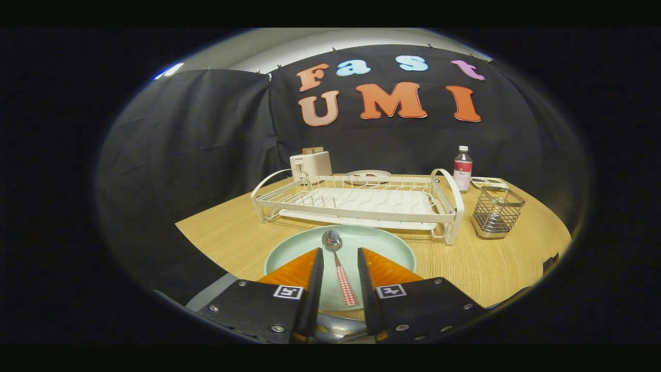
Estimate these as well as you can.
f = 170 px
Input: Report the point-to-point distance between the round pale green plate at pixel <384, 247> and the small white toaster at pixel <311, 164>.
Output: 533mm.
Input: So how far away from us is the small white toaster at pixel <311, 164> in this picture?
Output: 692mm.
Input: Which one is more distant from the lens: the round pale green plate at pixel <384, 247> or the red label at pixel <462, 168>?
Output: The red label.
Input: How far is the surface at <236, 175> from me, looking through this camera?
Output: 940mm.
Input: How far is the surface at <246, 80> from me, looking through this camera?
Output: 806mm.
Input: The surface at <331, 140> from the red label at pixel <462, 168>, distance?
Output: 739mm.
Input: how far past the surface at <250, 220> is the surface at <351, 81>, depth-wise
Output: 323mm.
